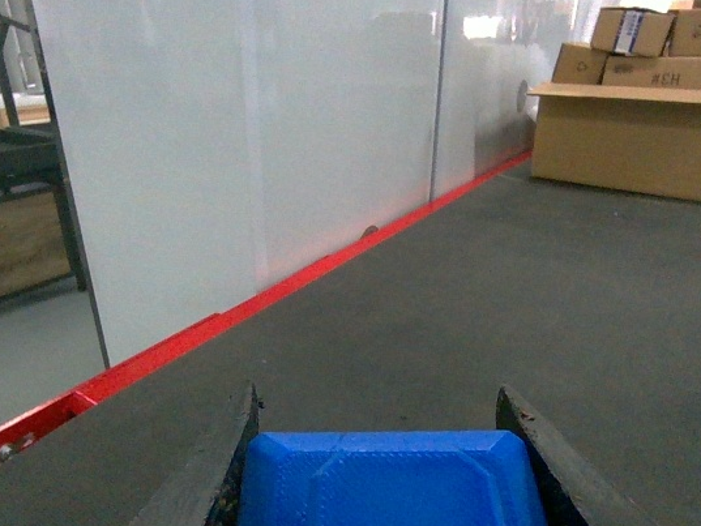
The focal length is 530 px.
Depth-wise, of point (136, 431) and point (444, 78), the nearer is point (136, 431).
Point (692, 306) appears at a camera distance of 780 millimetres.
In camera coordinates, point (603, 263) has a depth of 928 millimetres.
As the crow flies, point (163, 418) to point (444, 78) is 970 millimetres.
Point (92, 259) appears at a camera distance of 1116 millimetres.
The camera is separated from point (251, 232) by 781 millimetres.
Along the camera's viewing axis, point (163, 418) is 530 millimetres out.
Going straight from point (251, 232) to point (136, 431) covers 351 millimetres.
